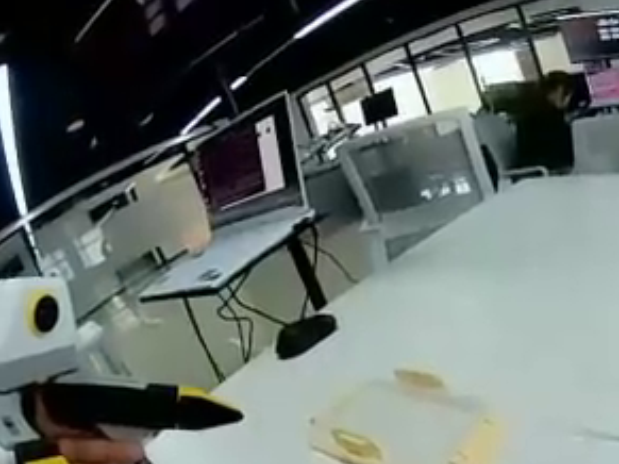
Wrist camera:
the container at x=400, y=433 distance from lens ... 0.37 m
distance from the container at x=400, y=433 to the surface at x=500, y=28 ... 5.35 m
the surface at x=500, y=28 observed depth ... 4.55 m
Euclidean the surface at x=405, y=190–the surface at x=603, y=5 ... 4.15 m
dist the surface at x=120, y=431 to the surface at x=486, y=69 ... 5.44 m
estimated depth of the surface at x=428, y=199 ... 1.51 m
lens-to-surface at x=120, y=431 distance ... 0.25 m
